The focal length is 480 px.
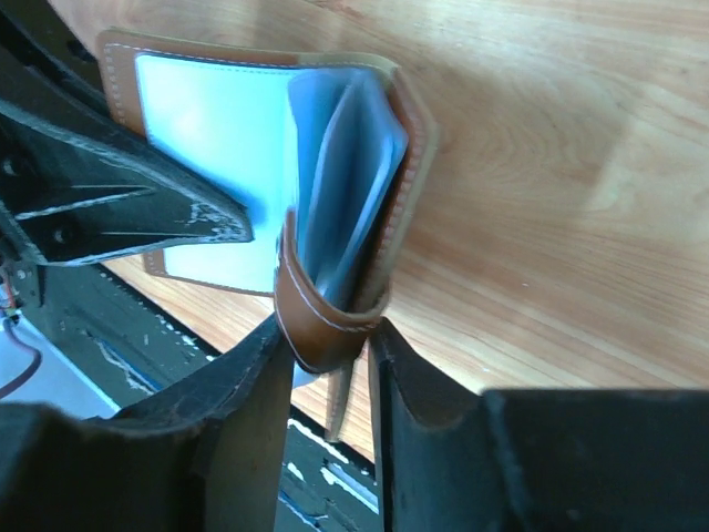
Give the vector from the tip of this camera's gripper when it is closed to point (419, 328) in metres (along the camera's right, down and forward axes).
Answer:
(0.036, 0.010, 0.056)

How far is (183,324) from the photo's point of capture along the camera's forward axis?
12.18 inches

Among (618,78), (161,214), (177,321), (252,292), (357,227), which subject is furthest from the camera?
(177,321)

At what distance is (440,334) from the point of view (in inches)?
7.88

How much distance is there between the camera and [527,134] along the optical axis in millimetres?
158

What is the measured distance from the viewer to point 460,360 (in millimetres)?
198

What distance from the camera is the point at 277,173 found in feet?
0.523

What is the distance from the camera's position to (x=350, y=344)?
122 mm

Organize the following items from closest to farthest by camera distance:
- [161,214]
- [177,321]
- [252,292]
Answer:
[161,214] < [252,292] < [177,321]

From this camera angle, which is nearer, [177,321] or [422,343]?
[422,343]

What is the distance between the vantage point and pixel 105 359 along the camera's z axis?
1.242ft

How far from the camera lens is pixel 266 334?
120 mm

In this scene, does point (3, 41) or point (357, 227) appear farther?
point (3, 41)

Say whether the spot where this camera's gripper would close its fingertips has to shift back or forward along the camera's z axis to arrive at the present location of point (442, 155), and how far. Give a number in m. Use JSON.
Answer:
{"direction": "forward", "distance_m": 0.028}

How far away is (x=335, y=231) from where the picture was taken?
0.121 meters

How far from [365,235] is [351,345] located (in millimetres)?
29

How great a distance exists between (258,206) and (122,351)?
0.858 ft

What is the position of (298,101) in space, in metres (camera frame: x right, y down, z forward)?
(-0.015, -0.045, 0.128)

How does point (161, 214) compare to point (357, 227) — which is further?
point (161, 214)

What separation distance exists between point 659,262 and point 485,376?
0.077 m

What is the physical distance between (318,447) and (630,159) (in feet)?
0.690

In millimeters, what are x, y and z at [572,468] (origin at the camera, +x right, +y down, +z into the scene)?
(15, 14, 32)

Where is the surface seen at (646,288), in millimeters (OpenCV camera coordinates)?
(93, 7, 152)

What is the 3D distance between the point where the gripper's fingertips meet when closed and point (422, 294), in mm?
62

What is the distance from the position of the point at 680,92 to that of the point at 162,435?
15.5cm

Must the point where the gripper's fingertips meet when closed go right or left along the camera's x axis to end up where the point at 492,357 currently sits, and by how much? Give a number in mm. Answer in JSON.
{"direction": "right", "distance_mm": 63}

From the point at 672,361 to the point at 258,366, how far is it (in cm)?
13.5
